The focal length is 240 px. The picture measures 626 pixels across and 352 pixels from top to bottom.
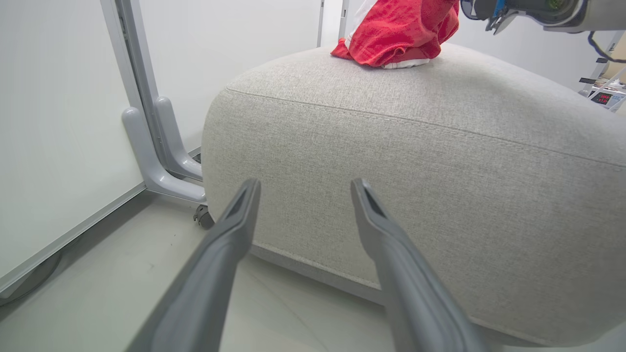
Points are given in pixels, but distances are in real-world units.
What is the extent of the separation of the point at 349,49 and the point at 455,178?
21.2cm

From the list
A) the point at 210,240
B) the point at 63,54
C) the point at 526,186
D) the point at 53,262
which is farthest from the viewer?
the point at 53,262

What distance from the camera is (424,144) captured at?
225 mm

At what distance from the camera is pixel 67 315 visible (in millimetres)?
353

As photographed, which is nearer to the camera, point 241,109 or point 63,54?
point 241,109

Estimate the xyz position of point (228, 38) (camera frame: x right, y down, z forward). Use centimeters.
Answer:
(-24.3, -37.4, 68.1)

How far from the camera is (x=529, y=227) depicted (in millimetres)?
209

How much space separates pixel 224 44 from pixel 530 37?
1.177 m

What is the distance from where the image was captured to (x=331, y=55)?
0.361 m

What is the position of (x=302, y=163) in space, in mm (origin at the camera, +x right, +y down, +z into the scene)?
(-11, -5, 265)

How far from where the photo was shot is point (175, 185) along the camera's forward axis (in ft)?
1.763

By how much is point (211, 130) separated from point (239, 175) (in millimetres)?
73

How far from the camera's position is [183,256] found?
1.533 ft

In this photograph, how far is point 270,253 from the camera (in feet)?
1.244

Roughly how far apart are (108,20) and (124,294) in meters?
0.470

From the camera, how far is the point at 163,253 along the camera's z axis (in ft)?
1.539

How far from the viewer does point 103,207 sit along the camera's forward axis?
451mm

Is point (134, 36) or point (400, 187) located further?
point (134, 36)

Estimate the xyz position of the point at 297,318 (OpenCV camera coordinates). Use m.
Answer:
(-0.025, 0.248, 0.389)

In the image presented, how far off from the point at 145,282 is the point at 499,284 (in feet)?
1.740

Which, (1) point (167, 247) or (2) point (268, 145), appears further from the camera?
(1) point (167, 247)

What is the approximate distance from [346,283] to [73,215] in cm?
48.4

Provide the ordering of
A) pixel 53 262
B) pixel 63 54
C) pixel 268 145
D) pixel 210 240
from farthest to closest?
1. pixel 53 262
2. pixel 63 54
3. pixel 268 145
4. pixel 210 240
